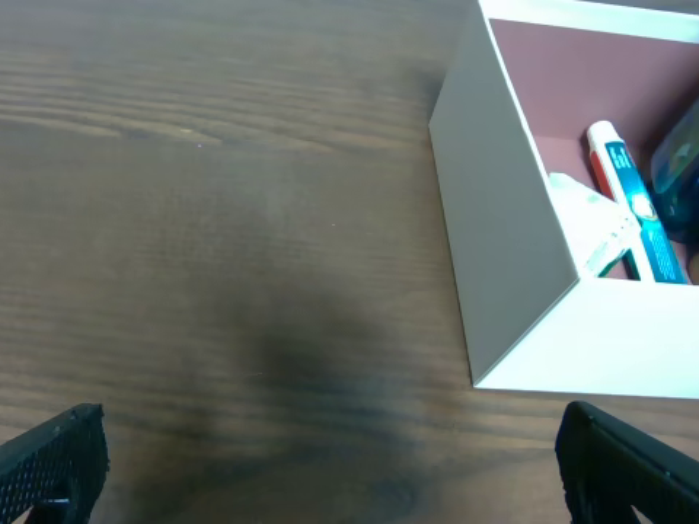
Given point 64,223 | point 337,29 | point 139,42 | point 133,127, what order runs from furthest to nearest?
point 337,29, point 139,42, point 133,127, point 64,223

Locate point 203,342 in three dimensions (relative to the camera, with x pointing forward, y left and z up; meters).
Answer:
(0.214, 0.068, -0.037)

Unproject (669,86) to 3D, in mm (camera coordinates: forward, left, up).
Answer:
(307, -201, 110)

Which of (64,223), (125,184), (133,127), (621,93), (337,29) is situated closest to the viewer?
(64,223)

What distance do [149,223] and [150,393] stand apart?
96 millimetres

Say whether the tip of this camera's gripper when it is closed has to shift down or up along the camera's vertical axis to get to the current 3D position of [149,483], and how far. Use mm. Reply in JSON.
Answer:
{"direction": "down", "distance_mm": 52}

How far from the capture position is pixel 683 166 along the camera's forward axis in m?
0.275

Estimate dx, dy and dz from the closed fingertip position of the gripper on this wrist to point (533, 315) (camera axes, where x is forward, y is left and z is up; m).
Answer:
(0.078, -0.072, 0.015)

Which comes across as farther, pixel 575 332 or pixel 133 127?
pixel 133 127

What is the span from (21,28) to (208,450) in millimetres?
346

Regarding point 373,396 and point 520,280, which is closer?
point 520,280

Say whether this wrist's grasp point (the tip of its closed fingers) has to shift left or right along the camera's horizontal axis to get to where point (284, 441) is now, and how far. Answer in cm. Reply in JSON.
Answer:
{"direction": "left", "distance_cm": 2.1}

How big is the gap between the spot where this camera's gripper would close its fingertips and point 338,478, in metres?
0.109

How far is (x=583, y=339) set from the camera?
180mm

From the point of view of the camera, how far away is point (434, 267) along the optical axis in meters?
0.259

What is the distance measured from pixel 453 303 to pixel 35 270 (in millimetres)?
210

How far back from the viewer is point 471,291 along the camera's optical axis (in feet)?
0.761

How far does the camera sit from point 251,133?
30.3cm

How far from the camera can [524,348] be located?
18.6cm

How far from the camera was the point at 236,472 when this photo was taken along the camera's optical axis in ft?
0.608

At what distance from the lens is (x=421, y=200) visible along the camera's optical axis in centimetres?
28.8

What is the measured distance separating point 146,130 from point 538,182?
0.770 ft

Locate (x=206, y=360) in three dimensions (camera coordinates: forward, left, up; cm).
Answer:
(21.0, 6.5, -4.4)

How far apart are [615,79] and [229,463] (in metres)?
0.311

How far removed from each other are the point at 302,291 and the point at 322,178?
82 mm

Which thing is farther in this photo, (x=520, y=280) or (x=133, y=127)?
(x=133, y=127)

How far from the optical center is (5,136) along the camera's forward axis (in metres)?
0.272
